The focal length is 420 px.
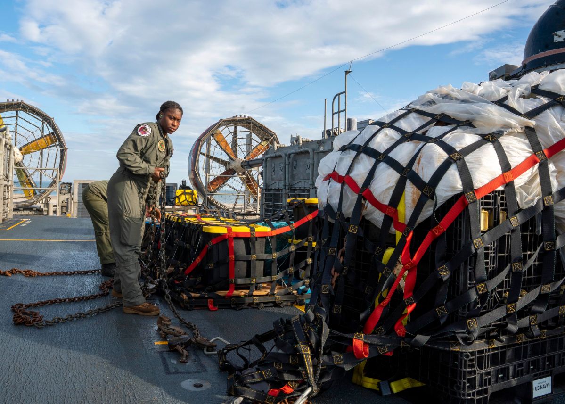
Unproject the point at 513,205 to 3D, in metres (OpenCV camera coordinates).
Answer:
(1.25, 0.02, 2.30)

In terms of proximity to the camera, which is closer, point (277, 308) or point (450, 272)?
point (450, 272)

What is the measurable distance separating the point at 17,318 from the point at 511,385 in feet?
12.1

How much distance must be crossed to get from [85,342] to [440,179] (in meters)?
2.78

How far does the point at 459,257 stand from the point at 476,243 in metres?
0.11

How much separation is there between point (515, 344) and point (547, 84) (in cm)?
159

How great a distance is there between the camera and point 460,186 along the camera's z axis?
2.21 m

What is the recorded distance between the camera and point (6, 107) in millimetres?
22234

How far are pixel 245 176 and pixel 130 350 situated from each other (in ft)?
67.9

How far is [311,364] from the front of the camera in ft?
7.46

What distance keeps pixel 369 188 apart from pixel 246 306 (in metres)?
2.37

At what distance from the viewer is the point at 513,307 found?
2.35 metres

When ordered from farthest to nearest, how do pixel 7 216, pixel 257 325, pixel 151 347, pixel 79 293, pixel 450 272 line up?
pixel 7 216 → pixel 79 293 → pixel 257 325 → pixel 151 347 → pixel 450 272

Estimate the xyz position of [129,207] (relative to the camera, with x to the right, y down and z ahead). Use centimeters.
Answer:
(-149, 5, 413)

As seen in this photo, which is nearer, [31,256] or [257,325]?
[257,325]

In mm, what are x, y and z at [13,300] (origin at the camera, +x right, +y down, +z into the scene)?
(-2706, 990, 4270)

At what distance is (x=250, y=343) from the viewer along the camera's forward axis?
2861mm

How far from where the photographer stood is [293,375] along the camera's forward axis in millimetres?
2334

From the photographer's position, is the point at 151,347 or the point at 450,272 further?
the point at 151,347

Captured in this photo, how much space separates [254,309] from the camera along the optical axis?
4453 millimetres

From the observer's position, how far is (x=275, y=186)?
19.1 metres

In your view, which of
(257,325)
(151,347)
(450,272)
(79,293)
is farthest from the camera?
(79,293)

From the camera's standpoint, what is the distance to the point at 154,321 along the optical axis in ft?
12.7
